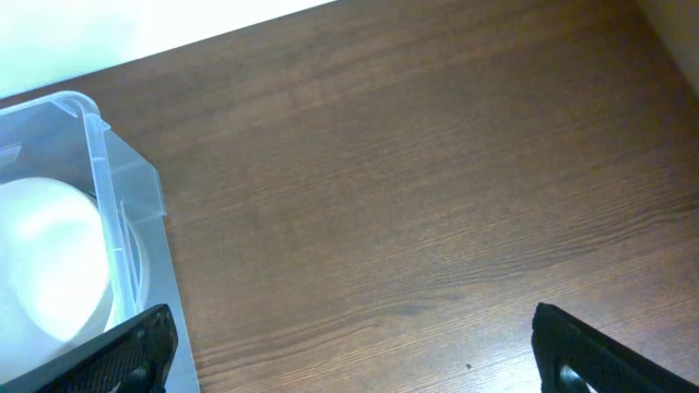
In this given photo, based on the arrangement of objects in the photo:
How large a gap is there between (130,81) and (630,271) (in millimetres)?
655

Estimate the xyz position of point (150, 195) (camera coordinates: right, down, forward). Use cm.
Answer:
(-23.0, 0.1, 41.4)

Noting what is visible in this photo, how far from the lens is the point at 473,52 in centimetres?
46.5

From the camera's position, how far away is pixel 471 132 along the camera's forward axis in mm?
437

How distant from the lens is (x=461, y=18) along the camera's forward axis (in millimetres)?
479

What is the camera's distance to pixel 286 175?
431 mm

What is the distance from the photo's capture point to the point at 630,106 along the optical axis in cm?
43.9

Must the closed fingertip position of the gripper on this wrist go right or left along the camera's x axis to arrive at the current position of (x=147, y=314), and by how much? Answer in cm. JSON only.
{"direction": "left", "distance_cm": 4.9}

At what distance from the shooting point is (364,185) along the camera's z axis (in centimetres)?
42.5

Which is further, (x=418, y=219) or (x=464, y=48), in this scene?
(x=464, y=48)

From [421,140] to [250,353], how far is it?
1.028 feet

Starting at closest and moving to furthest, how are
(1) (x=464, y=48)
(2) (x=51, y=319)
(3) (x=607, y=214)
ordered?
(2) (x=51, y=319), (3) (x=607, y=214), (1) (x=464, y=48)

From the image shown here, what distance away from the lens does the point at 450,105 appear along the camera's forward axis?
0.447m

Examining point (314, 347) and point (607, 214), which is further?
point (607, 214)

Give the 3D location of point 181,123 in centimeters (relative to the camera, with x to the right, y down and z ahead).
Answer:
(-21.1, -9.2, 45.2)

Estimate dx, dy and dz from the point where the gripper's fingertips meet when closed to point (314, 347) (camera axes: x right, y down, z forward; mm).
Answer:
(-35, 130, 287)

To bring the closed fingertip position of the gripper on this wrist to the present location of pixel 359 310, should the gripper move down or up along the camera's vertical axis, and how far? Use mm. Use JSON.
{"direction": "down", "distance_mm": 92}

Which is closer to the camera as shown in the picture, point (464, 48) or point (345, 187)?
point (345, 187)

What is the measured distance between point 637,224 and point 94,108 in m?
0.561

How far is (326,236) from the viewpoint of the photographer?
1.348 ft

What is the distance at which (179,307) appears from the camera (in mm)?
395

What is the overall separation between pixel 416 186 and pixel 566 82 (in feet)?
0.790

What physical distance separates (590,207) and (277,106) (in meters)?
0.396

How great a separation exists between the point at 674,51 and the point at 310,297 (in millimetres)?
553

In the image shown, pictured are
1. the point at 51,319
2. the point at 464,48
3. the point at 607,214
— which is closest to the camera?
the point at 51,319

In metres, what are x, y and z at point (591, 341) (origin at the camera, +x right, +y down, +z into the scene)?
(0.049, 0.029, 0.070)

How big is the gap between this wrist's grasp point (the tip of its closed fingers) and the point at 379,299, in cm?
31.0
